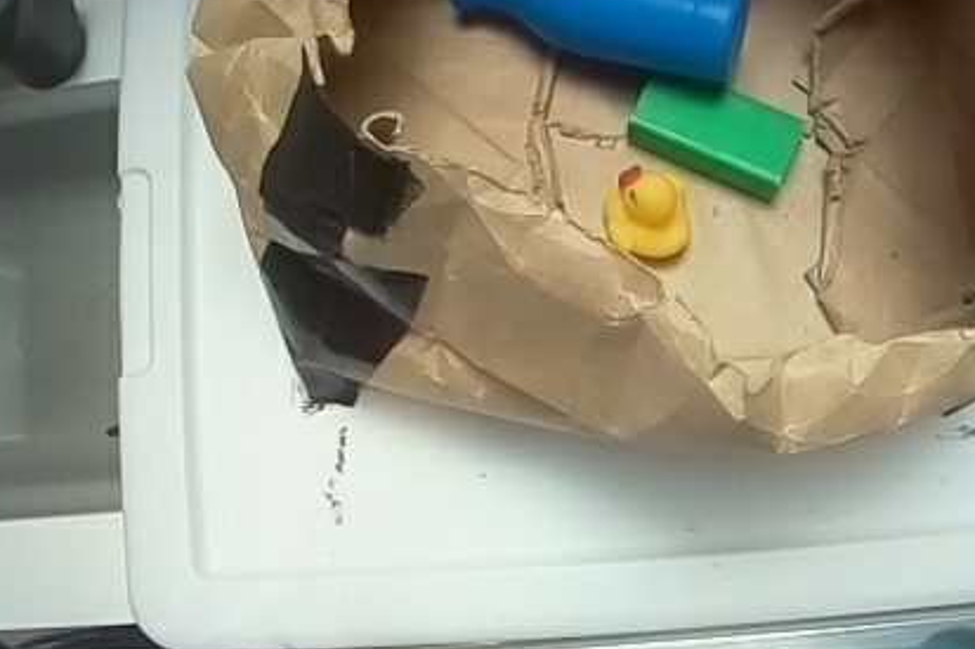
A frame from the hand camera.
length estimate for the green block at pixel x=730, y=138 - 6.0 cm.
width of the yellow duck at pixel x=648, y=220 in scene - 3.0 cm.
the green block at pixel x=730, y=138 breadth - 3.2 cm.
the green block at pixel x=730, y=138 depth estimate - 28.8 cm.
